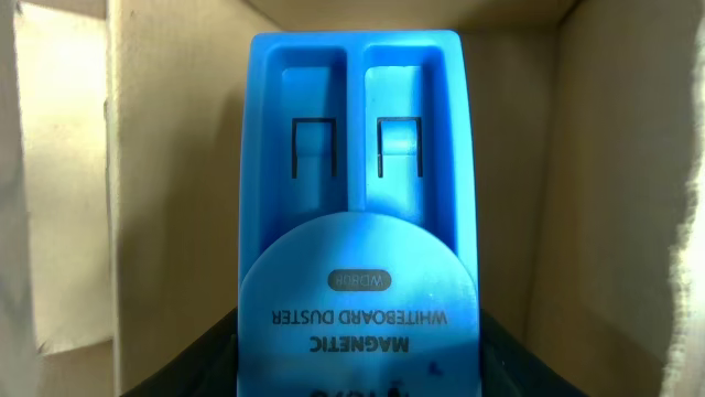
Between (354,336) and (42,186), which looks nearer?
(354,336)

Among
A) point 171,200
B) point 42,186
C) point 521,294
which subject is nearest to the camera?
point 171,200

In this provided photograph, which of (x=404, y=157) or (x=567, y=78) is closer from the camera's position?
(x=404, y=157)

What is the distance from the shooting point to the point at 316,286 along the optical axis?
7.1 cm

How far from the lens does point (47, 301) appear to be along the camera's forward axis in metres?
0.201

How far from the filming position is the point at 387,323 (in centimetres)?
7.0

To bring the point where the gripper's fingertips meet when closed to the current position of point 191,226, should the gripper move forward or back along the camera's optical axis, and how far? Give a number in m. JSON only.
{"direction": "forward", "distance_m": 0.039}

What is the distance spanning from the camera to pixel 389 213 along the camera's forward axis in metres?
0.083

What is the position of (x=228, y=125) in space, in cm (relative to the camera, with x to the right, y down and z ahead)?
(-5.2, -3.0, 14.8)

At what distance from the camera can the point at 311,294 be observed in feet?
0.233

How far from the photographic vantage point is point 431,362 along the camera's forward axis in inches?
2.74

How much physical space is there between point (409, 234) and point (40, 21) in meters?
0.240

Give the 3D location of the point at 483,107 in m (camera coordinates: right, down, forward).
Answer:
(0.059, -0.042, 0.165)

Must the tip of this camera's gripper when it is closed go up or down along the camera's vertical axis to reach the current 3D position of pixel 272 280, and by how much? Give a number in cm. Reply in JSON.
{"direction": "up", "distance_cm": 1.7}

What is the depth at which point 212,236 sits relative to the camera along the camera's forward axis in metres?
0.145

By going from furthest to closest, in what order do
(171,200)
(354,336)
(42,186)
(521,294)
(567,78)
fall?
(42,186)
(521,294)
(567,78)
(171,200)
(354,336)

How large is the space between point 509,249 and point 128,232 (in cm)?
15.4

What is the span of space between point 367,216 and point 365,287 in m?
0.014

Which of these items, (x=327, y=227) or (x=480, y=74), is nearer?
(x=327, y=227)

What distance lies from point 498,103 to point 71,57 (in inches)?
9.24

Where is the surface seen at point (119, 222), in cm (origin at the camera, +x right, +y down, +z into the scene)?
(-7.0, 0.7, 10.6)

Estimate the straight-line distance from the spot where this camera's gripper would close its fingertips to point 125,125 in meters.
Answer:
0.087

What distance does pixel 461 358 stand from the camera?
70 millimetres

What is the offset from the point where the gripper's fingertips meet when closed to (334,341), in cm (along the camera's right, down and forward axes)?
(-0.3, -0.6, -2.6)

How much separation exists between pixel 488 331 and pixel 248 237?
0.182 ft

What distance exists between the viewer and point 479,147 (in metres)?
0.167

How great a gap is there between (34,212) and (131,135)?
0.472 feet
